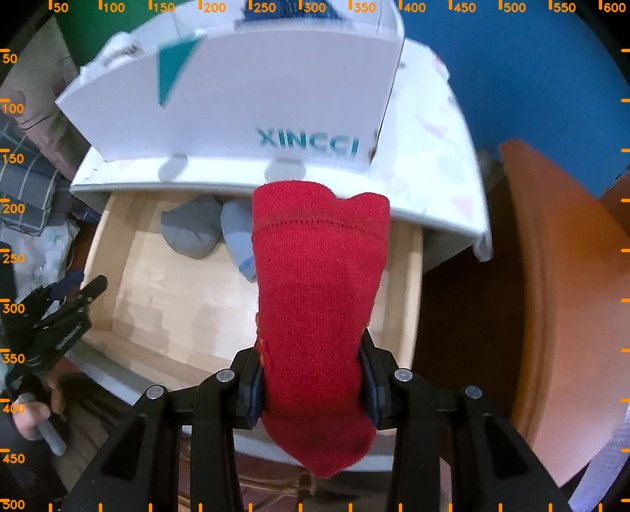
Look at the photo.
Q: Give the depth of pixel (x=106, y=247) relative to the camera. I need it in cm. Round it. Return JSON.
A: {"answer_cm": 25}
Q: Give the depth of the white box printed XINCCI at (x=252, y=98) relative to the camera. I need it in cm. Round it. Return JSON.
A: {"answer_cm": 12}
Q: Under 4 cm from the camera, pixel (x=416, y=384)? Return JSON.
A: {"answer": false}
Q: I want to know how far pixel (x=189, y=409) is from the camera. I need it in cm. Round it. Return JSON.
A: {"answer_cm": 6}
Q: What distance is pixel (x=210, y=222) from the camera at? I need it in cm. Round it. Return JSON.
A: {"answer_cm": 28}
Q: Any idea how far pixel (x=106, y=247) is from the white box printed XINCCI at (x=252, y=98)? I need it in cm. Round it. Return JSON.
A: {"answer_cm": 29}
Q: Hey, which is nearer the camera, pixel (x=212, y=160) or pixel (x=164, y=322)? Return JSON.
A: {"answer": "pixel (x=212, y=160)"}
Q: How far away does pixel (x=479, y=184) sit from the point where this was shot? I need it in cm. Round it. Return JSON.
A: {"answer_cm": 17}
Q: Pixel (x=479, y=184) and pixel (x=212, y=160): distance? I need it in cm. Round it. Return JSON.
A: {"answer_cm": 23}
